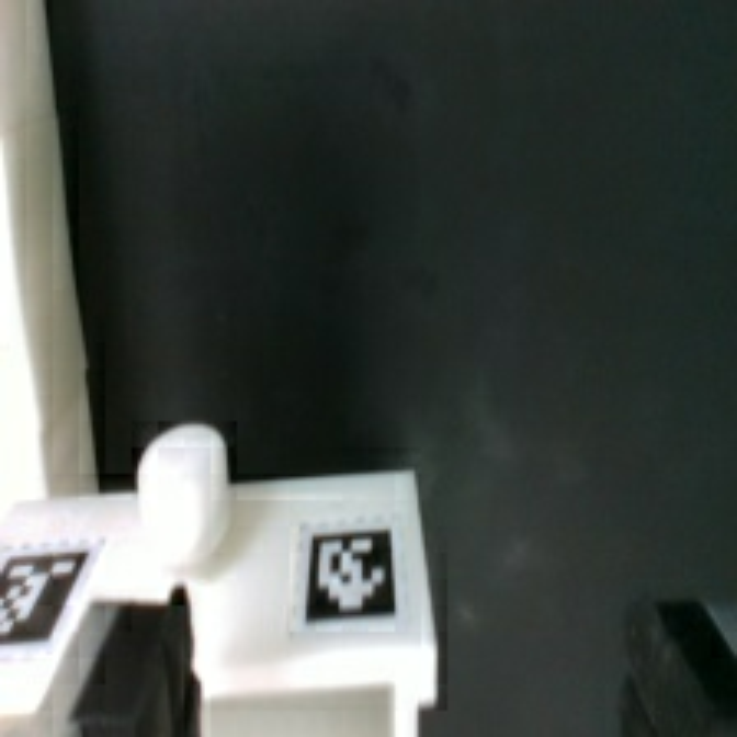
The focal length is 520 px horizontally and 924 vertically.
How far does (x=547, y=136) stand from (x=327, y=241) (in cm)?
7.8

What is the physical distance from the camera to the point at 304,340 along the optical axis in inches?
7.46

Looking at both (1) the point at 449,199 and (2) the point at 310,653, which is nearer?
(2) the point at 310,653

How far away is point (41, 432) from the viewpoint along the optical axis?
16.5cm

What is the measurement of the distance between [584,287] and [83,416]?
7.19 inches

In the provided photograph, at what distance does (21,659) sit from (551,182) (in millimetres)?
171

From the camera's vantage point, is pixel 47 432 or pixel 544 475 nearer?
pixel 47 432

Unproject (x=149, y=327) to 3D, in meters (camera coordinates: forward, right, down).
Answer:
(0.186, -0.080, -0.007)

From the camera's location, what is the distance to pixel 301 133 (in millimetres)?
174

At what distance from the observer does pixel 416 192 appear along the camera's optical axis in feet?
0.590

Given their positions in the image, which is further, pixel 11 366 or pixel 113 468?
pixel 113 468

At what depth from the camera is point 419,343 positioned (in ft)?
0.627

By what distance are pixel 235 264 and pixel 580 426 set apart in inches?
5.27

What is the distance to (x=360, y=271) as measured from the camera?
0.185 meters

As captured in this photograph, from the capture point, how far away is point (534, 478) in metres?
0.205

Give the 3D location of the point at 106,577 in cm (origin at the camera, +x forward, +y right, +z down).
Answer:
(13.1, -6.7, 3.0)

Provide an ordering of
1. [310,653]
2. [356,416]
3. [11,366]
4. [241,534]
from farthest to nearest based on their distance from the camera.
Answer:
[356,416] → [11,366] → [241,534] → [310,653]

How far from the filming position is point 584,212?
0.183 m

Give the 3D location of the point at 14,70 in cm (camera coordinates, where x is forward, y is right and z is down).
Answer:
(15.5, -10.7, -4.9)

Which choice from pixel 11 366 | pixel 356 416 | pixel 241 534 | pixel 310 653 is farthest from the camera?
pixel 356 416

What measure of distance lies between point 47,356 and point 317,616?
111 millimetres

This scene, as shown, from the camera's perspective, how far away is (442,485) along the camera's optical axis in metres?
0.204

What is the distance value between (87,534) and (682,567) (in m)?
0.220
